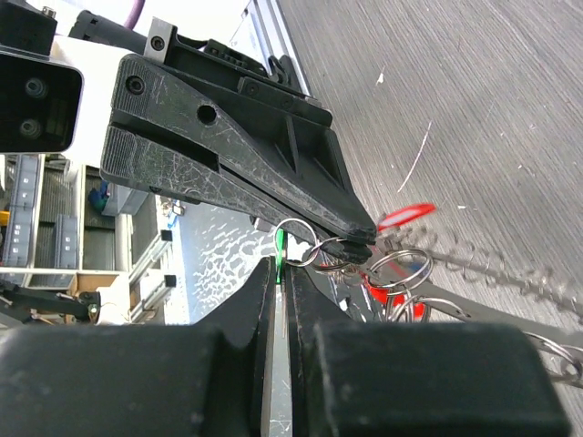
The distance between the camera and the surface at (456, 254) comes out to 0.331 metres.
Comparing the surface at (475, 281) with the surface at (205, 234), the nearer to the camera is the surface at (475, 281).
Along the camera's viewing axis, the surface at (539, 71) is 0.296 metres out.
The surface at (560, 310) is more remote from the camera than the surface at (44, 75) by 0.116 metres.
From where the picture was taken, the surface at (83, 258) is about 3.886 metres away.
